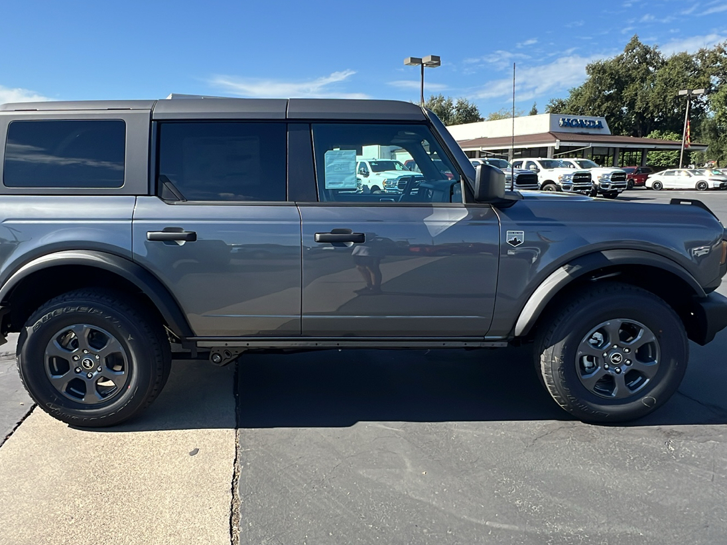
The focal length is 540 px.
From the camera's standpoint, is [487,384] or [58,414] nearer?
[58,414]

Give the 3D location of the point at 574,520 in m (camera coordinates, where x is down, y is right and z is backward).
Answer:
(1.13, 0.96, -2.47)

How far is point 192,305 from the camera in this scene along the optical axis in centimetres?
320

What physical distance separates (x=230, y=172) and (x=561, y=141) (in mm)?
37154

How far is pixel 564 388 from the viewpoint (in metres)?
3.24

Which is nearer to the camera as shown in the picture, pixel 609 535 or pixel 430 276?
pixel 609 535

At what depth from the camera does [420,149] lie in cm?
330

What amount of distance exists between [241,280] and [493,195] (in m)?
1.52

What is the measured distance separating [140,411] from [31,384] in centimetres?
64

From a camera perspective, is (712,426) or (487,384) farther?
(487,384)

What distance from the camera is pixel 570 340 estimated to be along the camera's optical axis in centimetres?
319

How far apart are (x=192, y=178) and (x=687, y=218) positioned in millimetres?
3020

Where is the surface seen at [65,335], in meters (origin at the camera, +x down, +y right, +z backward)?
(0.37, -1.79, -3.21)

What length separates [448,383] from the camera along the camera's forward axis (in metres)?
3.96

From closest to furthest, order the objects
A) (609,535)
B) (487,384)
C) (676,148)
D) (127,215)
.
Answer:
(609,535), (127,215), (487,384), (676,148)

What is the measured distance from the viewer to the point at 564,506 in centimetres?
257

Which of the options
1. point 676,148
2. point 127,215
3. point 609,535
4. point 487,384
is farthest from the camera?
point 676,148

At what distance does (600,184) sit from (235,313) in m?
26.4

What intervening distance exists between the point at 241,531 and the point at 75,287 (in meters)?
1.95

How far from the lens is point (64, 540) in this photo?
2.33 meters

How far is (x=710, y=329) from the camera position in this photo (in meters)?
3.33

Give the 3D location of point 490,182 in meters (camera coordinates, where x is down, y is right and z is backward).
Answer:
(-0.50, 0.71, -2.98)

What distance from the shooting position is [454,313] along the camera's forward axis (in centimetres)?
324
